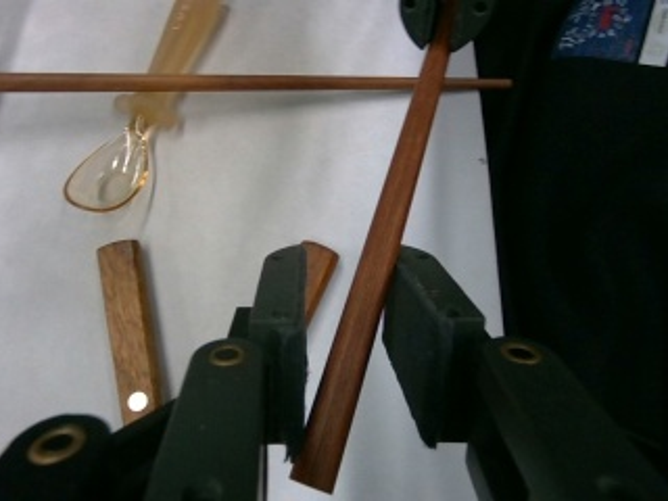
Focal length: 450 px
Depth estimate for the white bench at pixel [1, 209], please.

18.0 centimeters

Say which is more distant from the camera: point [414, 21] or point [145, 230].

point [145, 230]

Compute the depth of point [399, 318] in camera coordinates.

9.1 centimeters

